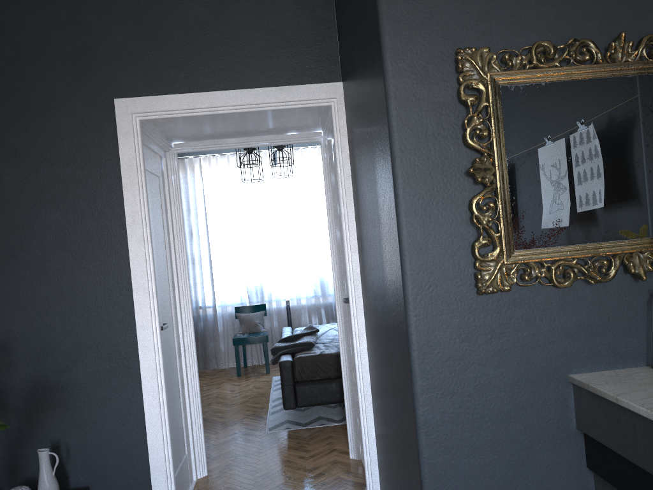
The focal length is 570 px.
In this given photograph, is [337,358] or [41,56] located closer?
[41,56]

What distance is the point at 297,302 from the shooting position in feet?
24.3

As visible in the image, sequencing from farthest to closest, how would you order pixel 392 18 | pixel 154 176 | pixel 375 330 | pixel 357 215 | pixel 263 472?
pixel 263 472, pixel 154 176, pixel 357 215, pixel 375 330, pixel 392 18

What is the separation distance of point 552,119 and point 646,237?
48cm

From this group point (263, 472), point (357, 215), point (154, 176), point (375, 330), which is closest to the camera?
point (375, 330)

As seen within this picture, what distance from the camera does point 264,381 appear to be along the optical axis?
6403 millimetres

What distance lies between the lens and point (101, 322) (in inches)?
111

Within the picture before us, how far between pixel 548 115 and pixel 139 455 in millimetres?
2434

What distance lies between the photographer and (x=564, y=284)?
5.82 ft

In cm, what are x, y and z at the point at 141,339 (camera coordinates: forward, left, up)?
(280, 92, -42)

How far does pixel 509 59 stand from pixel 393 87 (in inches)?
14.8

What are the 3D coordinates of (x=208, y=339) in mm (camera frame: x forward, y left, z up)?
(7347, 1529, -1113)

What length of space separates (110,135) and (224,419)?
3.06 meters

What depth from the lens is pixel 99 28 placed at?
282 cm

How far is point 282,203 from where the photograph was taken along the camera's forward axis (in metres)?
7.42

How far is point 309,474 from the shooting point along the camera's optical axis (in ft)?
12.0

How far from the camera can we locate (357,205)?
107 inches

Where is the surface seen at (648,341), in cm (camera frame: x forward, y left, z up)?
(183, -104, -28)

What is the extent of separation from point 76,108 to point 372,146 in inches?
63.4

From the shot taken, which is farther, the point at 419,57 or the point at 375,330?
the point at 375,330

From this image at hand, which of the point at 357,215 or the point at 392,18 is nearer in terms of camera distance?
the point at 392,18

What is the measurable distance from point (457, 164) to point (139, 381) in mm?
1948

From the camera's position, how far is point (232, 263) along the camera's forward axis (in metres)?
7.35
